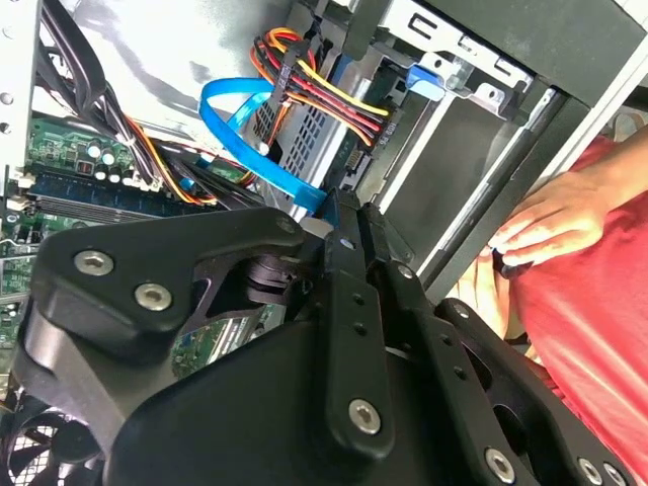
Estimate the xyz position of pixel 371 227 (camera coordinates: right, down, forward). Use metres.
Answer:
(0.018, -0.005, 0.146)

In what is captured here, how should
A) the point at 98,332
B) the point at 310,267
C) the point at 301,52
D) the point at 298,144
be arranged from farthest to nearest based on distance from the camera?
the point at 298,144, the point at 301,52, the point at 310,267, the point at 98,332

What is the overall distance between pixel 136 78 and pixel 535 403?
29.9 cm

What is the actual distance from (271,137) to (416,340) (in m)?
0.190

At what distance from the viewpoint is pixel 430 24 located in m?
0.146

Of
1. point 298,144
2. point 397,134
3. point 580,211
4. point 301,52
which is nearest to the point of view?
point 301,52

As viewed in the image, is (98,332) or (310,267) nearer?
(98,332)

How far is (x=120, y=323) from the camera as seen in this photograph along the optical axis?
6.6 cm

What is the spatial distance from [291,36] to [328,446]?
6.47 inches

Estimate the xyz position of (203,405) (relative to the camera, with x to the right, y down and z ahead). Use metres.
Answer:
(-0.019, 0.026, 0.062)

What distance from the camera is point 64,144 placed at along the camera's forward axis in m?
0.273

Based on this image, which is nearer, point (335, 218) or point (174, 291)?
point (174, 291)

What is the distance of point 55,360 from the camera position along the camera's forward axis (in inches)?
2.75

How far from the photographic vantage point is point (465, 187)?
0.221 metres

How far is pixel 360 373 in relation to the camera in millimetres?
73

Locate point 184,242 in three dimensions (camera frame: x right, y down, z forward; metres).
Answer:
(-0.030, 0.001, 0.089)

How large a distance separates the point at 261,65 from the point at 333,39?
63 millimetres

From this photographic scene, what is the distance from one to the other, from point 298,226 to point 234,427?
0.067 m

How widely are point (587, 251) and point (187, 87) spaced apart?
0.627 m

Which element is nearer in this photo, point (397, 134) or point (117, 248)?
point (117, 248)

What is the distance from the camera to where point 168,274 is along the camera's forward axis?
7.8cm

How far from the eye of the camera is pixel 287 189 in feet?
0.515

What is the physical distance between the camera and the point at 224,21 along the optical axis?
27.4 centimetres
